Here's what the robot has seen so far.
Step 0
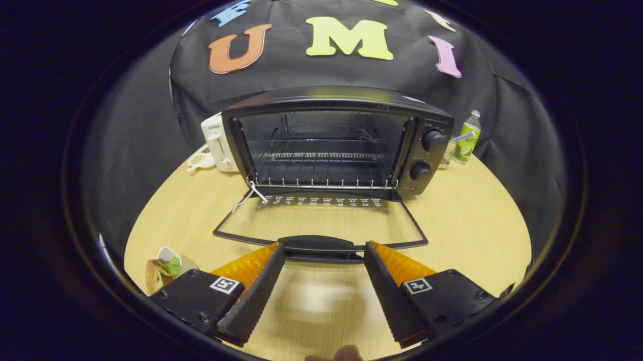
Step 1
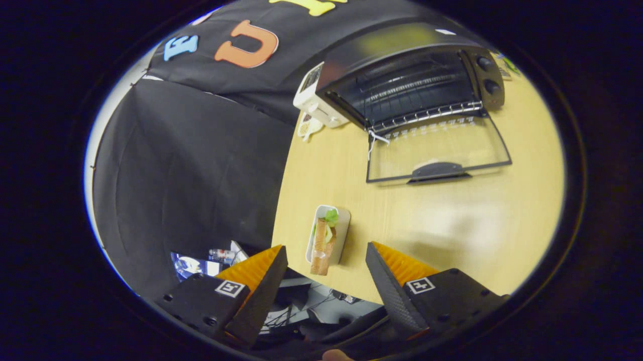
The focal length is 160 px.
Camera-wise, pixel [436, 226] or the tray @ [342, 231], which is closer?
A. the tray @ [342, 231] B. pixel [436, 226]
B.
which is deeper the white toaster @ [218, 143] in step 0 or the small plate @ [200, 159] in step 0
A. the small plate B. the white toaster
A.
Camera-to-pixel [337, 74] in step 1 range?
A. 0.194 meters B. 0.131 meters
A.
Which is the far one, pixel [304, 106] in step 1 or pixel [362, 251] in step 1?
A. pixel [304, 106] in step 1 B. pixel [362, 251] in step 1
A.
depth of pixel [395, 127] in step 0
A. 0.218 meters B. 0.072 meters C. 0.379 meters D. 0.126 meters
A.
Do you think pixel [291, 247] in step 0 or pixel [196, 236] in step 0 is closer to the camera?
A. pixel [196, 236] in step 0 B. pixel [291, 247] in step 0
B.
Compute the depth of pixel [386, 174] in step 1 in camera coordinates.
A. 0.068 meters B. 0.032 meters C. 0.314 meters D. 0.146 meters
C.
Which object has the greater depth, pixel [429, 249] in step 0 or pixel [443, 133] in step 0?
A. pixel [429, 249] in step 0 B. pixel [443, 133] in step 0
A.
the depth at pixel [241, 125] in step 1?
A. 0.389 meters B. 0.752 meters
B.
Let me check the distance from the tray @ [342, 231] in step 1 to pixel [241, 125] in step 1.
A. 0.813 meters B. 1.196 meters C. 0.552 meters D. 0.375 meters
A.
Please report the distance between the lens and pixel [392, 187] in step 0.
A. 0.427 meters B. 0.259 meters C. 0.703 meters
B.
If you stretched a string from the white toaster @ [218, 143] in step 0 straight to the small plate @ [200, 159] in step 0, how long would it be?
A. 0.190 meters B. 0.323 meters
A.
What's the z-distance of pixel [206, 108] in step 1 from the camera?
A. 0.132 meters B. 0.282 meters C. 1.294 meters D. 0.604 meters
D.
